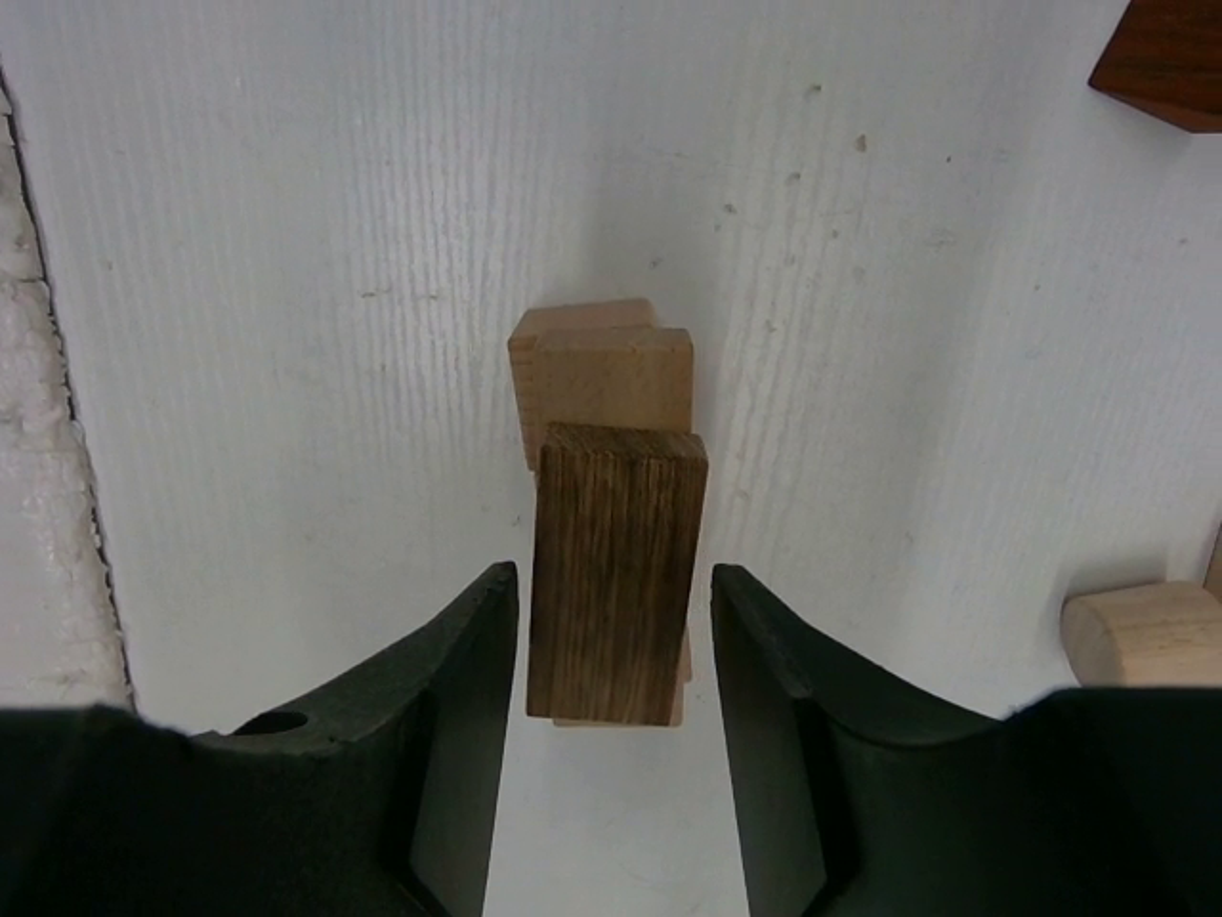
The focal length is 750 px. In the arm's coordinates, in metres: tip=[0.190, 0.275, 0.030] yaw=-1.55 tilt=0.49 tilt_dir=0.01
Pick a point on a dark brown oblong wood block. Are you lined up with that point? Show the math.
Dark brown oblong wood block: pixel (621, 491)
Going straight down, the gripper lands at: (619, 560)
Offset right in the picture ≈ 0.000 m
Offset up in the picture ≈ 0.019 m
Picture right, in the arm's axes = (cos(yaw), sin(yaw)) = (cos(-1.55), sin(-1.55)) = (0.021, -1.000)
Picture up, in the arm's axes = (-sin(yaw), cos(yaw)) = (1.000, 0.021)
Move = offset right * picture right + offset up * picture up = 0.000 * (0.021, -1.000) + 0.019 * (1.000, 0.021) = (0.019, 0.000) m
Target = tip + move = (0.190, 0.275) + (0.019, 0.000) = (0.209, 0.275) m
Distance to move = sqrt(0.019^2 + 0.000^2) = 0.019 m
Lined up (within 0.02 m)? 0.019 < 0.02, so yes
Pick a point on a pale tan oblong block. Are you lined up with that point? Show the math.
Pale tan oblong block: pixel (1148, 635)
Going straight down, the gripper lands at: (619, 560)
Offset right in the picture ≈ 0.132 m
Offset up in the picture ≈ -0.037 m
Picture right, in the arm's axes = (cos(yaw), sin(yaw)) = (cos(-1.55), sin(-1.55)) = (0.021, -1.000)
Picture up, in the arm's axes = (-sin(yaw), cos(yaw)) = (1.000, 0.021)
Move = offset right * picture right + offset up * picture up = 0.132 * (0.021, -1.000) + (-0.037) * (1.000, 0.021) = (-0.034, -0.133) m
Target = tip + move = (0.190, 0.275) + (-0.034, -0.133) = (0.156, 0.142) m
Distance to move = sqrt((-0.034)^2 + (-0.133)^2) = 0.137 m
Lined up (within 0.02 m)? 0.137 >= 0.02, so no
